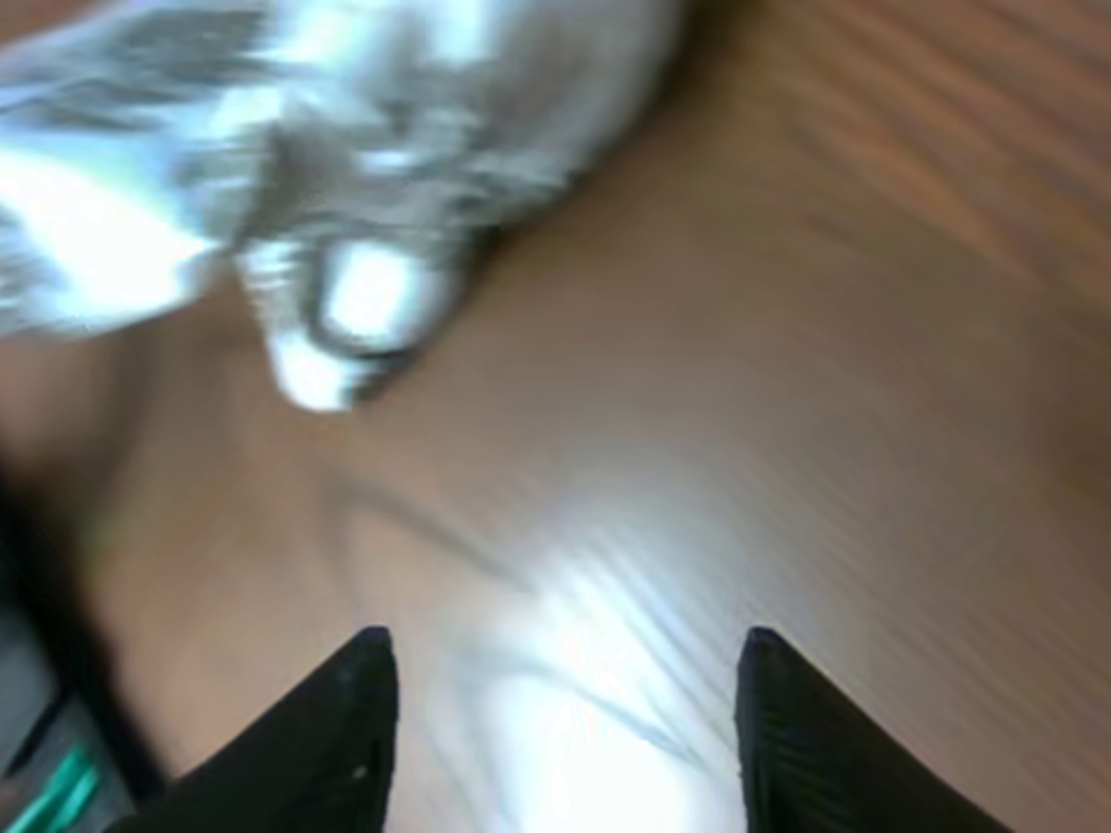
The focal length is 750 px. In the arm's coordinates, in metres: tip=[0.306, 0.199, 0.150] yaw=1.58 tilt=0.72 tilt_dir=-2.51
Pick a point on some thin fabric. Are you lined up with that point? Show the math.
Thin fabric: at (308, 139)
Going straight down, the gripper lands at: (796, 589)
Gap right in the picture ~ -0.114 m
Gap up in the picture ~ 0.127 m
Picture right, in the arm's axes = (cos(yaw), sin(yaw)) = (cos(1.58), sin(1.58)) = (-0.009, 1.000)
Picture up, in the arm's axes = (-sin(yaw), cos(yaw)) = (-1.000, -0.009)
Move = gap right * picture right + gap up * picture up = -0.114 * (-0.009, 1.000) + 0.127 * (-1.000, -0.009) = (-0.126, -0.115) m
Target = tip + move = (0.306, 0.199) + (-0.126, -0.115) = (0.180, 0.084) m
Distance to move = sqrt((-0.126)**2 + (-0.115)**2) = 0.171 m
Lined up (within 0.02 m)? 0.171 >= 0.02, so no
